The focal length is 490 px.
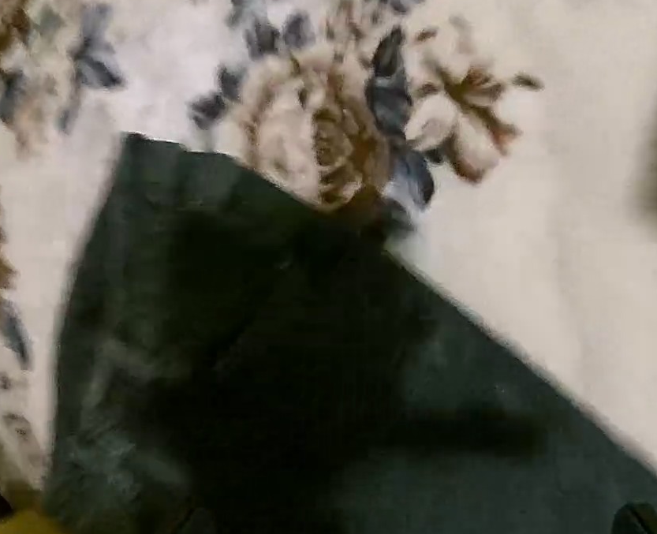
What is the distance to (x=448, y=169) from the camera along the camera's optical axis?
21.0cm

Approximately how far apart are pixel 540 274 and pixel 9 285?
0.381 meters

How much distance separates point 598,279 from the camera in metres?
0.181

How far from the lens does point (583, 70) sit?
193mm

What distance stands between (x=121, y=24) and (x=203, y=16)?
86mm

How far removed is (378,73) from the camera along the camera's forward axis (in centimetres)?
22.7

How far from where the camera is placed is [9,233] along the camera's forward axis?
0.340 meters

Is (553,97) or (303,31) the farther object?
(303,31)

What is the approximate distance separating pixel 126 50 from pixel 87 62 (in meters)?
0.047

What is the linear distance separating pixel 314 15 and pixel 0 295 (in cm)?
31.9

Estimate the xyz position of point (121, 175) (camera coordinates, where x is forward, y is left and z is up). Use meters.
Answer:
(0.287, 0.132, 0.063)

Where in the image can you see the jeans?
[407, 498]

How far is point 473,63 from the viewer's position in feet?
0.693

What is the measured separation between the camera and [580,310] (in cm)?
18.3

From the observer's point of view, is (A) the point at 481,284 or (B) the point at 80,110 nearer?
(A) the point at 481,284

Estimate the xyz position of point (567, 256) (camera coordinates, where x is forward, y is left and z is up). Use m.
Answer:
(0.187, -0.100, 0.007)

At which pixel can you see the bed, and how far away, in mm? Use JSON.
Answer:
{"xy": [565, 65], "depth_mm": 196}

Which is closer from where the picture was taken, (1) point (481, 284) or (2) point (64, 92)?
(1) point (481, 284)

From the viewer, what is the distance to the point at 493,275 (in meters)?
0.198
